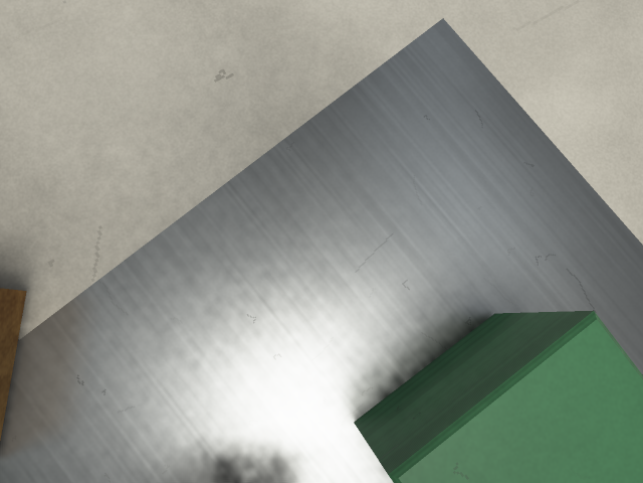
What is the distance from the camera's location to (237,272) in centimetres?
12.7

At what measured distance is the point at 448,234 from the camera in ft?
0.433

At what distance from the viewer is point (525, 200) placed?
0.135 m

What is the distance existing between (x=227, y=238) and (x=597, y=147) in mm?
101

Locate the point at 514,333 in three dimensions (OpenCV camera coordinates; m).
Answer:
(0.039, 0.019, 0.104)

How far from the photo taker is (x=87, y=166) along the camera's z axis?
0.129 m

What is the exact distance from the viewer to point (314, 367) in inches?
4.92

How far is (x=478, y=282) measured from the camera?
13.1 centimetres

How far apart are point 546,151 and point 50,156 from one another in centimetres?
12.7

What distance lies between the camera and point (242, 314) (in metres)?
0.126

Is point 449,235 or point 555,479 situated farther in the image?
point 449,235

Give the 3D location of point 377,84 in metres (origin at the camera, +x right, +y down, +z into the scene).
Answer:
(0.015, -0.042, 0.137)

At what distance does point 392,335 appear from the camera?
0.418 feet

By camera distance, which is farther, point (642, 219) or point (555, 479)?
point (642, 219)

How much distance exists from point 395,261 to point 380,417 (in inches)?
1.50

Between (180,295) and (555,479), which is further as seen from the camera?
(180,295)

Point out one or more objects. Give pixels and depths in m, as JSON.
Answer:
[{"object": "block", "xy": [516, 408], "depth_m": 0.083}]
